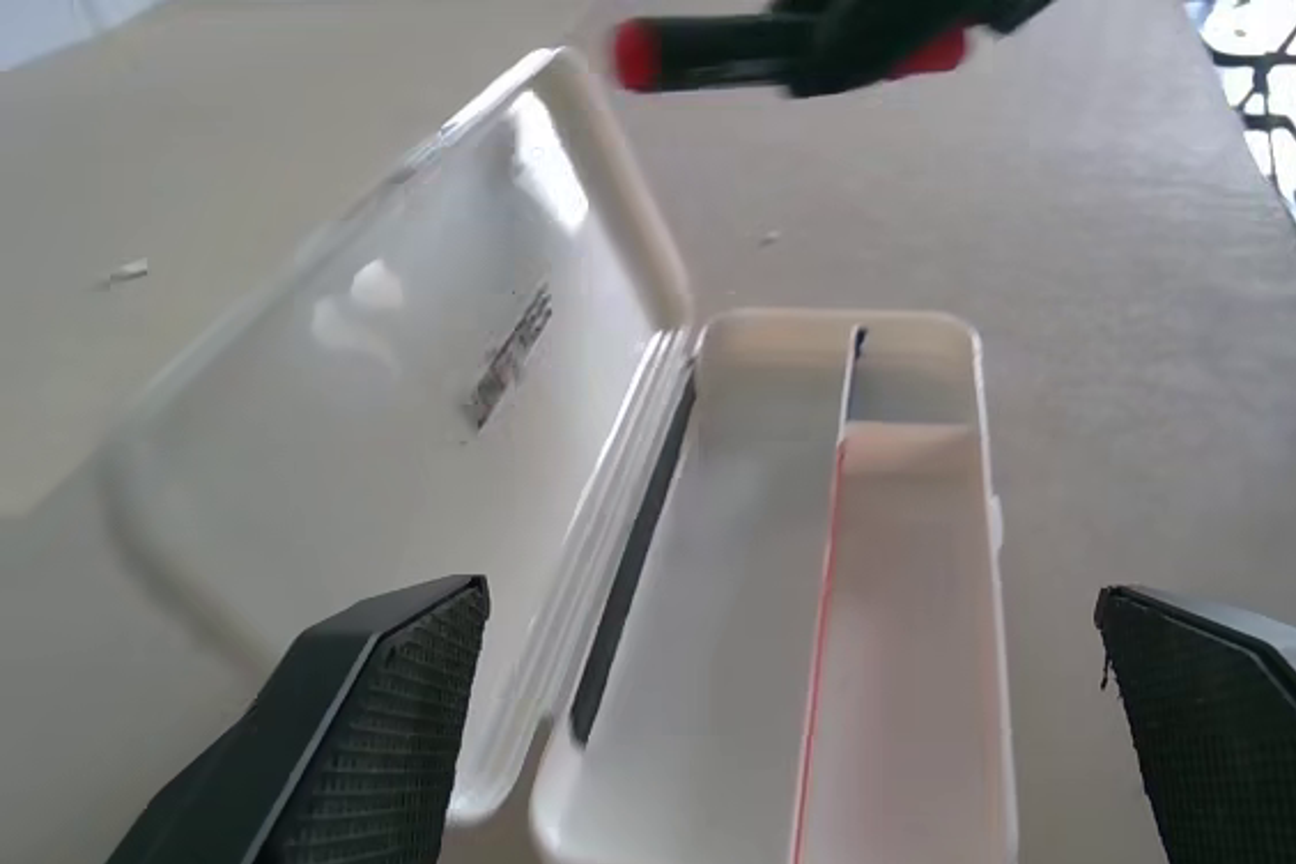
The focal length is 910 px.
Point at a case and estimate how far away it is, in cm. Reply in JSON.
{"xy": [727, 527], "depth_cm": 23.0}
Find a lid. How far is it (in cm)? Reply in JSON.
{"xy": [442, 400], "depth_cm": 18.3}
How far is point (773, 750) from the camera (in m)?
0.182
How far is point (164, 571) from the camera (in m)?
0.120
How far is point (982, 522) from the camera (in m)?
0.225
